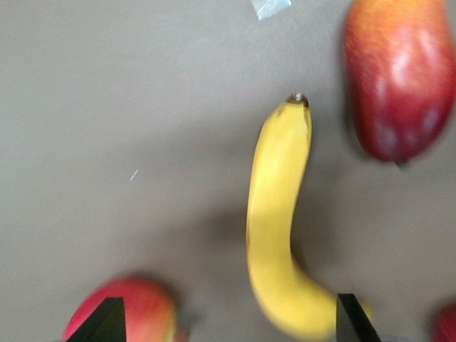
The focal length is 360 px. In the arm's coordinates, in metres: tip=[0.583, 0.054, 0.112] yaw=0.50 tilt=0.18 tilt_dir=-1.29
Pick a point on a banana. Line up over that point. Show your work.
Banana: at (299, 307)
Spot straight below the gripper: (245, 225)
Error right in the picture ≈ 0.038 m
Error up in the picture ≈ -0.064 m
Picture right, in the arm's axes = (cos(yaw), sin(yaw)) = (cos(0.50), sin(0.50)) = (0.878, 0.479)
Picture up, in the arm's axes = (-sin(yaw), cos(yaw)) = (-0.479, 0.878)
Move = error right · picture right + error up · picture up = 0.038 · (0.878, 0.479) + (-0.064) · (-0.479, 0.878) = (0.064, -0.038) m
Goal = tip + move = (0.583, 0.054) + (0.064, -0.038) = (0.647, 0.016) m
Distance to move = √(0.064² + (-0.038)²) = 0.074 m
Lined up before the move (within 0.02 m)? 0.074 ≥ 0.02, so no
